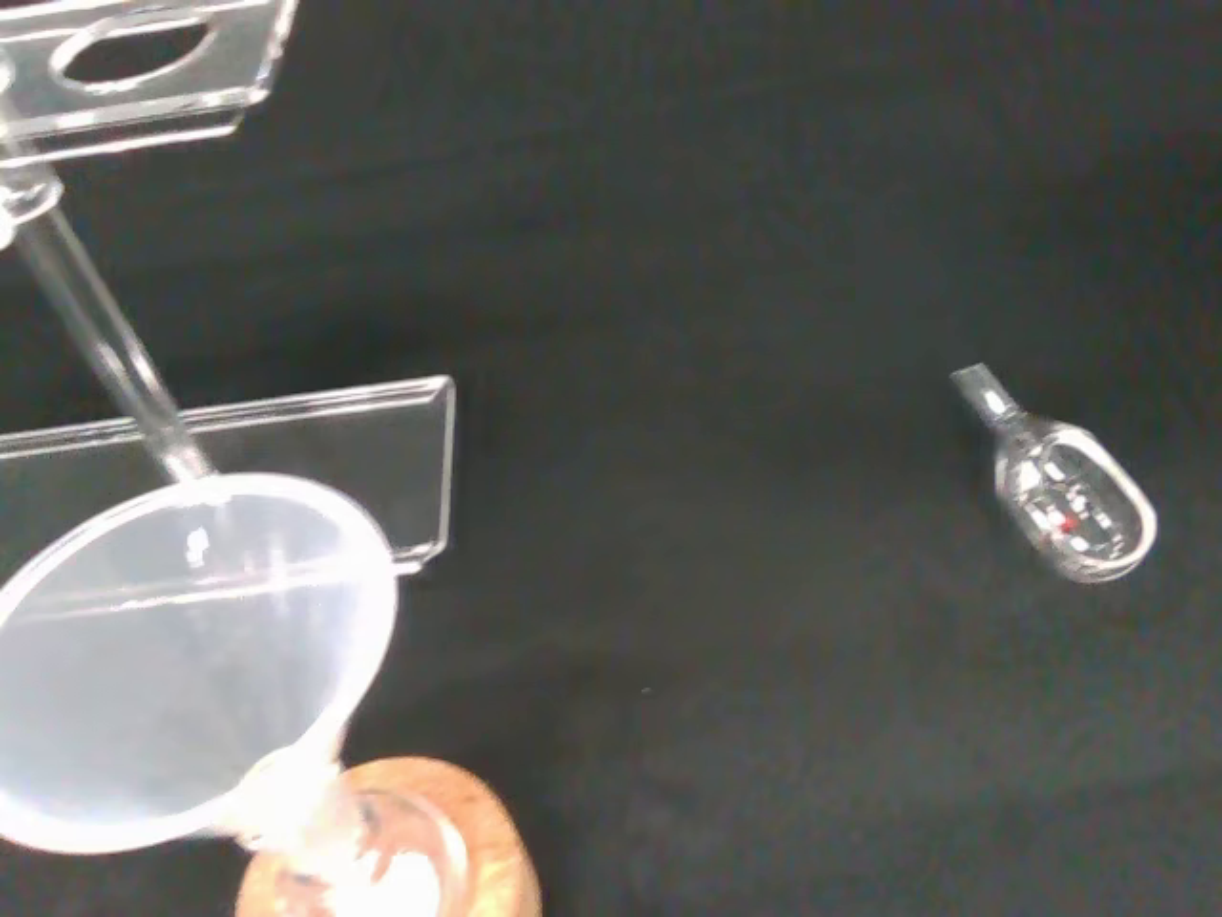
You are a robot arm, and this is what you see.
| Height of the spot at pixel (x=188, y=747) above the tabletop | 5 inches |
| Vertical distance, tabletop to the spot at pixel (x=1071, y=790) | 0 inches |
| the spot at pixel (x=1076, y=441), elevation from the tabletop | 1 inch |
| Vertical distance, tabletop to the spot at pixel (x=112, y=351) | 3 inches |
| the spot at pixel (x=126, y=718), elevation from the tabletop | 5 inches |
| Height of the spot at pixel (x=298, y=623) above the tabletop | 5 inches |
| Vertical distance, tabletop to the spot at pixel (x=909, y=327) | 0 inches |
